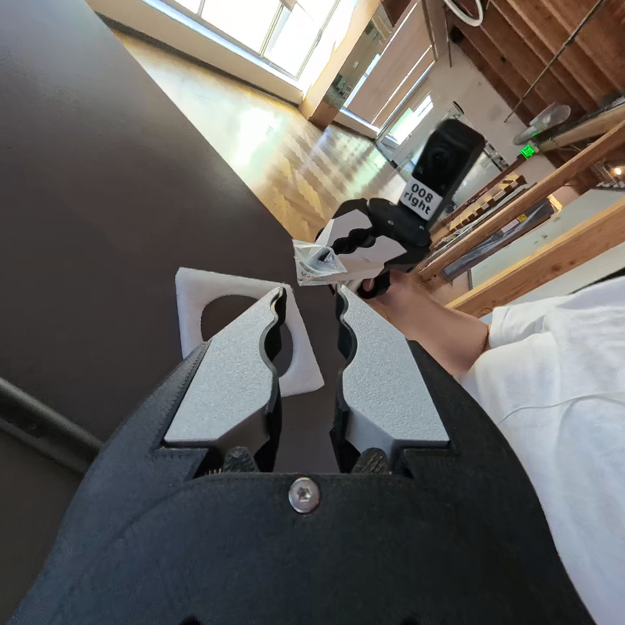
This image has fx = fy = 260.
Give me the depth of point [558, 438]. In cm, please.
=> 19.2 cm
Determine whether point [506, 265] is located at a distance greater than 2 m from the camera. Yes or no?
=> yes
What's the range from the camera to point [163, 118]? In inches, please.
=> 13.5 in
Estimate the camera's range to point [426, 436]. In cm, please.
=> 6.4 cm
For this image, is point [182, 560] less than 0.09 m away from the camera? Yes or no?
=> yes
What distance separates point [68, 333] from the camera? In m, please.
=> 0.158 m
